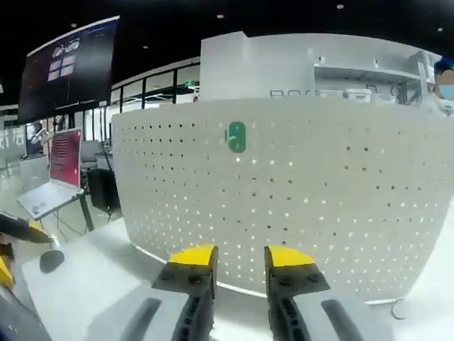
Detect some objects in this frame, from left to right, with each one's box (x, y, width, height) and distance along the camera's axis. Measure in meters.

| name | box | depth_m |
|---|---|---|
| black computer tower | [88, 168, 32, 46] | 2.149 |
| green plastic part | [225, 122, 21, 31] | 0.273 |
| white shelf | [315, 64, 105, 20] | 1.815 |

